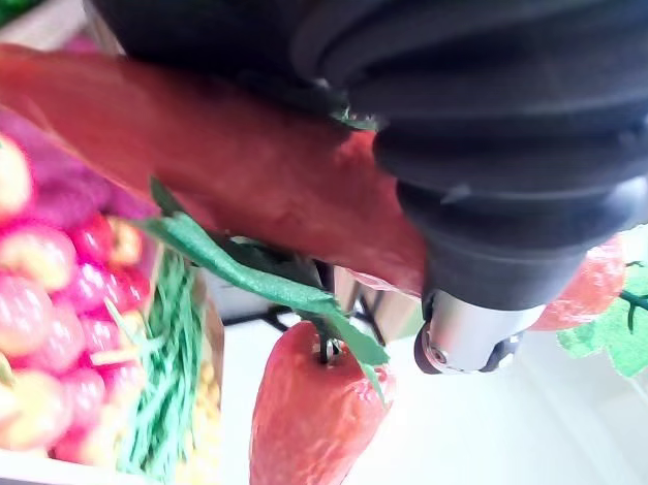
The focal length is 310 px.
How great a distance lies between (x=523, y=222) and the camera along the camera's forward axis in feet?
0.194

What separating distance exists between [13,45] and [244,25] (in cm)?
6.5

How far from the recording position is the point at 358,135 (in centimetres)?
8.2

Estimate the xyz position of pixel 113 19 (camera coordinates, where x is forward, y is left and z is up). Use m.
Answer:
(0.103, 0.066, 0.070)

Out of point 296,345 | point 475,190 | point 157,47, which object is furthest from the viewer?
point 296,345

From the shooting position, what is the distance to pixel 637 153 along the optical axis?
0.045 meters

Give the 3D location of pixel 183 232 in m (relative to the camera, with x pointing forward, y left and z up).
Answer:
(0.077, 0.034, 0.002)

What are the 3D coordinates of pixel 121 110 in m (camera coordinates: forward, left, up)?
(0.077, 0.048, 0.031)

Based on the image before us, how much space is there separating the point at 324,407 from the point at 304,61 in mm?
106

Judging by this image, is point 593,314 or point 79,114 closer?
point 79,114

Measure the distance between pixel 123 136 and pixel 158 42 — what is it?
23 millimetres

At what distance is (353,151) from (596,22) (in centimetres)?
4.9

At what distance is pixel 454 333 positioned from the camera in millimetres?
96

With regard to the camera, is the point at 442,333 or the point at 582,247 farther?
the point at 442,333

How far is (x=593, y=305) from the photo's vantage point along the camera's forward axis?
0.119 metres

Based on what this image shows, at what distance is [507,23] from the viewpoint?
0.147 feet

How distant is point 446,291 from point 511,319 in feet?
0.059

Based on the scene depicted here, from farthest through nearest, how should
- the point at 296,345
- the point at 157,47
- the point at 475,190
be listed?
the point at 296,345 → the point at 157,47 → the point at 475,190

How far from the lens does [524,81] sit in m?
0.046

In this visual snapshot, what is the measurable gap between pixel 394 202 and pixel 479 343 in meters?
0.053

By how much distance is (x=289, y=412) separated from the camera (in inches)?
4.66

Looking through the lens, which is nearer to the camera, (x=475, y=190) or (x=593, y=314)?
(x=475, y=190)

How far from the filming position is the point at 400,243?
88 millimetres
